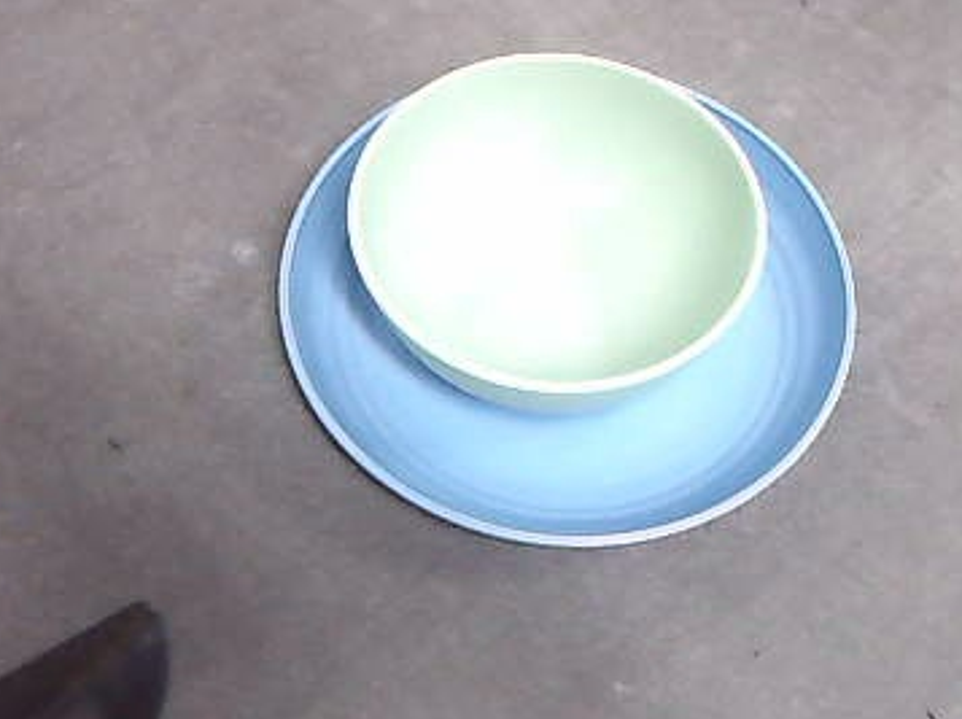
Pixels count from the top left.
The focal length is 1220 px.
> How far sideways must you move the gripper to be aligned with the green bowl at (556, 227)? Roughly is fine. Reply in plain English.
The side offset from the fingertips to the green bowl at (556, 227) works out to 3 cm to the left.
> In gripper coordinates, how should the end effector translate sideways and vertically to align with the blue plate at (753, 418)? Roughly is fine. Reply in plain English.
Aligning the claw with the blue plate at (753, 418) in the tool frame takes 4 cm to the right and 10 cm down.
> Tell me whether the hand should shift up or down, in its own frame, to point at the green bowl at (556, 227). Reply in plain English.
For pointing at the green bowl at (556, 227), the required vertical shift in the tool frame is down.
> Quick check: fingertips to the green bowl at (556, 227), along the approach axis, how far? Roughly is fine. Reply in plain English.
Along where the gripper points, the separation between its tips and the green bowl at (556, 227) is 34 cm.
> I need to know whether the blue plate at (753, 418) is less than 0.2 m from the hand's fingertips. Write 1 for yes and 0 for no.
0
